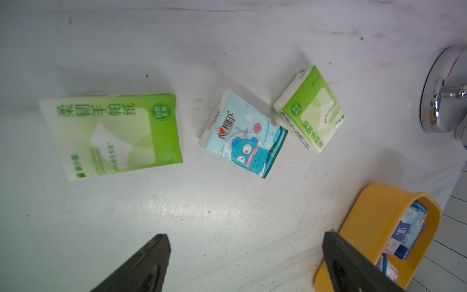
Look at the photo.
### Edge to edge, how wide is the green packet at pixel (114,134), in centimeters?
4.8cm

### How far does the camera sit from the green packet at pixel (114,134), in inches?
4.3in

